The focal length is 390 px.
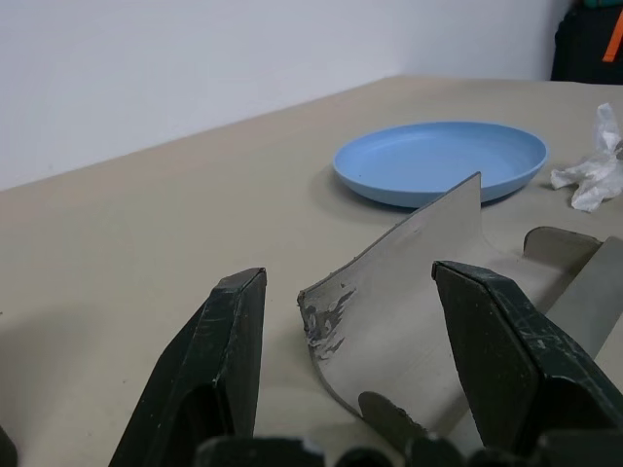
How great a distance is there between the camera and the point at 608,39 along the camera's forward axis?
968 millimetres

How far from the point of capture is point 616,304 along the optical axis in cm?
16.9

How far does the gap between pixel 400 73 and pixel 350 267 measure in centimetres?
83.5

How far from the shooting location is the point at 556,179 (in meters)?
0.310

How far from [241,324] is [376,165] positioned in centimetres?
33.7

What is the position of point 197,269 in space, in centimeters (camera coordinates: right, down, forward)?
(-8.3, 2.4, 27.8)

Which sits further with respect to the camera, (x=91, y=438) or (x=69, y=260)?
(x=69, y=260)

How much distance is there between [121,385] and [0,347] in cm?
10.1

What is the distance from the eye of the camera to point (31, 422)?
0.596 ft

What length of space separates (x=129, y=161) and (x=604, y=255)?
547 millimetres

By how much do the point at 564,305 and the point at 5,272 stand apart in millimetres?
390

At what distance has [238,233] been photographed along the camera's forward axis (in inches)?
12.45

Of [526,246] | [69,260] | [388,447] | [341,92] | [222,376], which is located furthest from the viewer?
[341,92]

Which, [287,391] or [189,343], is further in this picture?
[287,391]

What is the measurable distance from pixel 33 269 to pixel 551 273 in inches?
14.81

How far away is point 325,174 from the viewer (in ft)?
1.308

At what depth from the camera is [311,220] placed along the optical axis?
31.8cm

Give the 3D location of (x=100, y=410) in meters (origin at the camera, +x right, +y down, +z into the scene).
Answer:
(-0.102, 0.085, 0.183)

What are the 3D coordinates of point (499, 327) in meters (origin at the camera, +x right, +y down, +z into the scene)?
(0.035, 0.017, 0.071)

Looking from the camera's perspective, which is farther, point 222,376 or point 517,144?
point 517,144

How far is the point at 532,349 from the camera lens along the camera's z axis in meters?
0.063

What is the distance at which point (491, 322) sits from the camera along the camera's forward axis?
0.074 metres

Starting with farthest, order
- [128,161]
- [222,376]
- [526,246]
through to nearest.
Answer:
[128,161], [526,246], [222,376]
